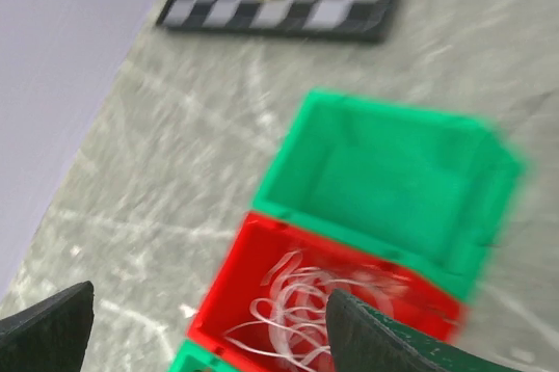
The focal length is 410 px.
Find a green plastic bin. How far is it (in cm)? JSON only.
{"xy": [409, 186], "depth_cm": 37.3}
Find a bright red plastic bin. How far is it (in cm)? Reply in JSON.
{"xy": [424, 307], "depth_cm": 30.9}
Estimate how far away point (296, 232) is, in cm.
32.5
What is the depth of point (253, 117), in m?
0.473
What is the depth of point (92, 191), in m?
0.552
